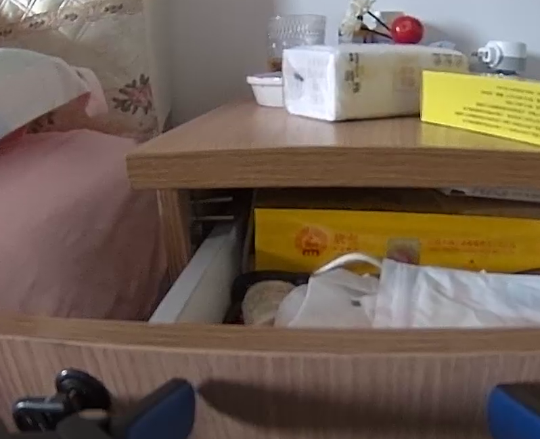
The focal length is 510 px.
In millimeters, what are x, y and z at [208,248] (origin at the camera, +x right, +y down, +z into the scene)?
(-44, 20, 355)

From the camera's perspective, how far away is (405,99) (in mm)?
389

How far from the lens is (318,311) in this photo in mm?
299

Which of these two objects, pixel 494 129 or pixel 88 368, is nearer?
pixel 88 368

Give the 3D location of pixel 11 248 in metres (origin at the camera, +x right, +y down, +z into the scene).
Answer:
(-0.196, 0.017, 0.342)

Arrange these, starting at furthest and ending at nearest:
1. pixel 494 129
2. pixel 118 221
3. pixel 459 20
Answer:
pixel 459 20, pixel 118 221, pixel 494 129

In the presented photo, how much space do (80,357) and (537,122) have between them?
0.947 ft

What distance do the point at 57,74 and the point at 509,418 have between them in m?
0.491

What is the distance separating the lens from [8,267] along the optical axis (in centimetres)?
33.1

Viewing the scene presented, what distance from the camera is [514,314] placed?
29.4 centimetres

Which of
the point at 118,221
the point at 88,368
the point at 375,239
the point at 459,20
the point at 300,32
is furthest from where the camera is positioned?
the point at 459,20

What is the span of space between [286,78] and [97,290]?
0.252m

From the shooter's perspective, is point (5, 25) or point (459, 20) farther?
point (459, 20)

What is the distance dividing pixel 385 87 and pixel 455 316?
186 millimetres

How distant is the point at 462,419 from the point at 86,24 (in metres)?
0.643

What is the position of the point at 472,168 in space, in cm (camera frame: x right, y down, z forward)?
(12.0, -3.3, 28.3)

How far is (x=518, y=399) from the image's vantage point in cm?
11.3

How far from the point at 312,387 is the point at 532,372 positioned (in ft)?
0.212

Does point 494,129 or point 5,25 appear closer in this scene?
point 494,129

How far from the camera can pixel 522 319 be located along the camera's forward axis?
0.289m

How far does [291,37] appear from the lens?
586 millimetres

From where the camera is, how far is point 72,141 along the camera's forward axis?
0.526 meters

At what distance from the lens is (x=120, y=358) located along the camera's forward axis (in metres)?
0.147
